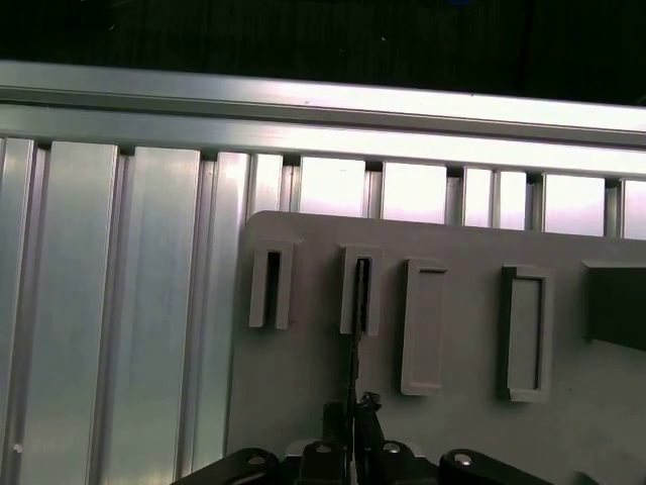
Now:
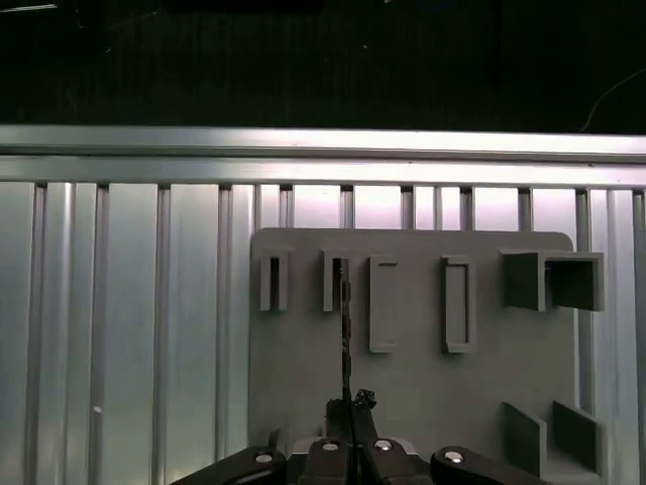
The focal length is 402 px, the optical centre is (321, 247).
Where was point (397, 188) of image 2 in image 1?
[442, 169]
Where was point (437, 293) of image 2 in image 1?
[493, 316]
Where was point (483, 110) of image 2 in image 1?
hidden
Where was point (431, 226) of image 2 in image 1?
[486, 224]
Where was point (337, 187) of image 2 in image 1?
[361, 163]
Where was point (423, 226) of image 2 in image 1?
[475, 223]
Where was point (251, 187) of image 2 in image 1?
[245, 157]
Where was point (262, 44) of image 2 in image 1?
[275, 31]
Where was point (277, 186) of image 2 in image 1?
[279, 157]
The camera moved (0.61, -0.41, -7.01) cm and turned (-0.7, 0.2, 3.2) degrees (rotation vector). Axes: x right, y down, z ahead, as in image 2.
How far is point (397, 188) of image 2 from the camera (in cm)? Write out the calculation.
Same point in image 1: (442, 169)
Lens distortion: small
Corrected for the turn = (442, 169) rotated by (0.7, -0.2, -3.2) degrees = (436, 157)
Disparity in x = 436 - 397 = 39 px
Pixels from centre = 436 - 321 = 115 px
Depth = (focal length * move right - pixels from centre * move ahead) / disparity = (402 * 0.61 - 115 * (-7.01)) / 39 = (245.22 - (-806.15)) / 39 = 1051.37 / 39 = 27.0 cm
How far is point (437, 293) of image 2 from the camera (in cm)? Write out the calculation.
Same point in image 1: (493, 316)
Lens distortion: small
Corrected for the turn = (493, 316) rotated by (0.7, -0.2, -3.2) degrees = (494, 301)
Disparity in x = 494 - 437 = 57 px
Pixels from centre = 494 - 321 = 173 px
Depth = (focal length * move right - pixels from centre * move ahead) / disparity = (402 * 0.61 - 173 * (-7.01)) / 57 = (245.22 - (-1212.73)) / 57 = 1457.95 / 57 = 25.6 cm
